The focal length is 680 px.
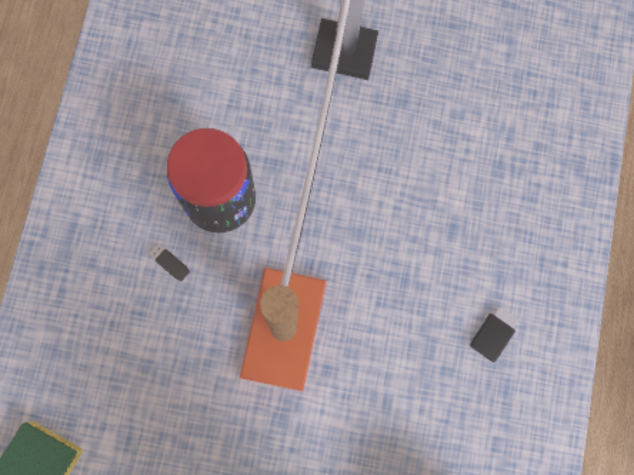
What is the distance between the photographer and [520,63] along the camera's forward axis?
2.365 feet

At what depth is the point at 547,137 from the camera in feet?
2.311

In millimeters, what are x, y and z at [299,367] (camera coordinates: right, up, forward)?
(-17, -122, 632)

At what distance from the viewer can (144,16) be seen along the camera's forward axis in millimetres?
716

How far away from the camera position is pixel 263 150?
27.18 inches

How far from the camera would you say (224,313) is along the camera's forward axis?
655 mm

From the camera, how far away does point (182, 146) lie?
57.4 cm

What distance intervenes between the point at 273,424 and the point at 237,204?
0.691 feet

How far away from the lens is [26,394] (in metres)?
0.633

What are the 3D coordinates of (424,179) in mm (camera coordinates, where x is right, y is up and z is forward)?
(110, 60, 690)

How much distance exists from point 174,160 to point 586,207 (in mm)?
414

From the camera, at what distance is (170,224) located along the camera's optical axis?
0.671 meters

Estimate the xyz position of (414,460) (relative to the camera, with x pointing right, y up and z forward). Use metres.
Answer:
(0.093, -0.211, 0.632)

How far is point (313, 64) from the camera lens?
70.1 cm
